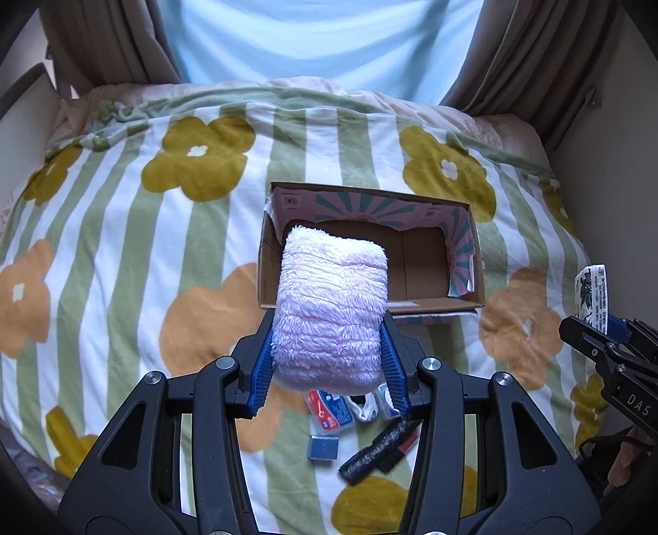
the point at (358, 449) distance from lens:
29.4 centimetres
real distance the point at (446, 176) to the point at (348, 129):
24.8 centimetres
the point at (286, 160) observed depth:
47.2 centimetres
